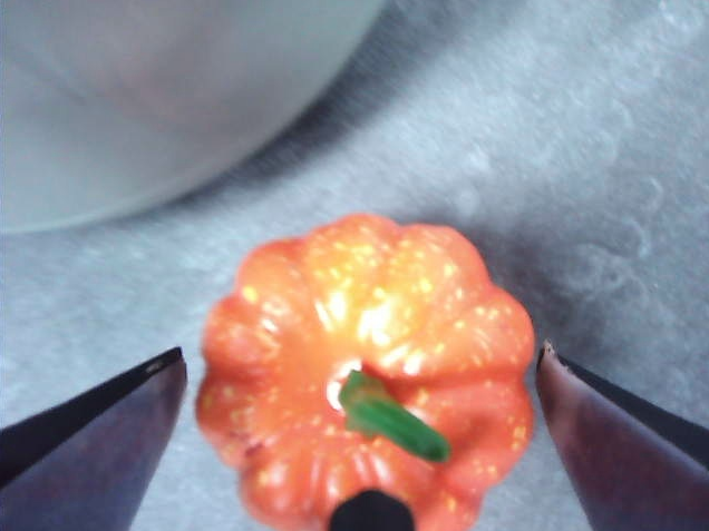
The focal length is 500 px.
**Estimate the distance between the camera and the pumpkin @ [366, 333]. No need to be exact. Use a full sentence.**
The distance between the lens and the pumpkin @ [366, 333] is 11 cm.

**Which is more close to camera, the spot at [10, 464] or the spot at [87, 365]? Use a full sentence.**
Depth-wise, of the spot at [10, 464] and the spot at [87, 365], the nearer is the spot at [10, 464].

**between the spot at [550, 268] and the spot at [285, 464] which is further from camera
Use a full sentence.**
Given the spot at [550, 268] and the spot at [285, 464], the farther one from the lens is the spot at [550, 268].

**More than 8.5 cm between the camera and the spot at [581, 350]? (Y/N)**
Y

